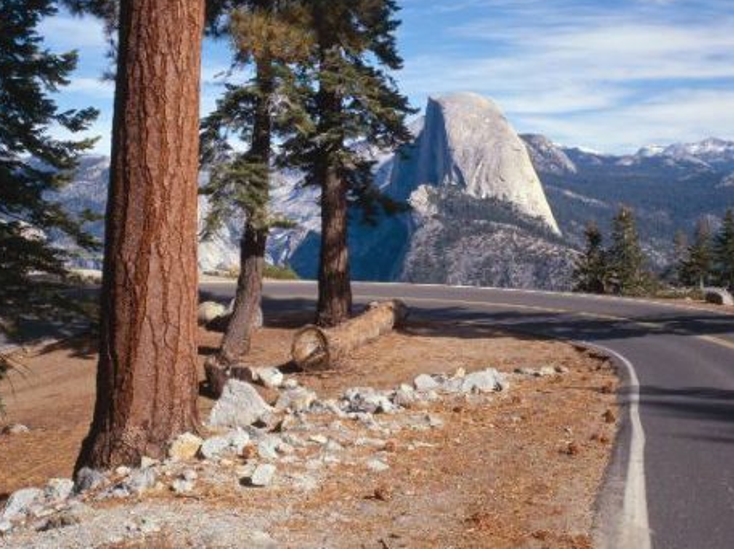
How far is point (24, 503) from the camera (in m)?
5.33
